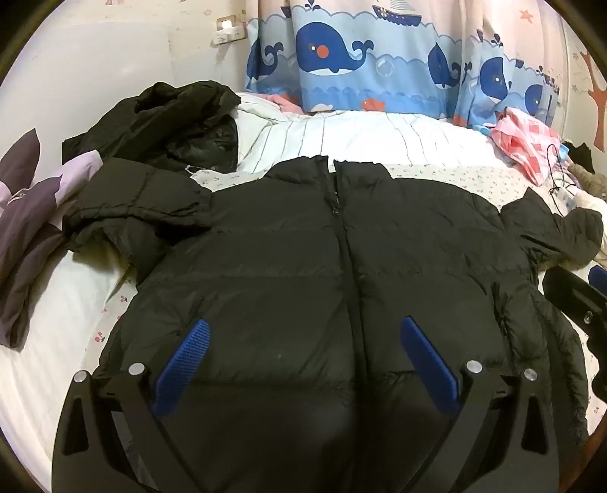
Which is nearer to the camera, would you say: the spot at (498,189) or the spot at (252,97)? Reply in plain English. -> That would be the spot at (498,189).
What's the depth to the spot at (284,119)? Roughly is fine. Reply in plain English. -> Depth: 72 centimetres.
How far does the camera sit from the spot at (414,188)? Roughly is fine. Reply in plain English. -> Depth: 33 centimetres.
Compared with the spot at (486,259), is the spot at (215,346) closer to the camera? -> Yes.
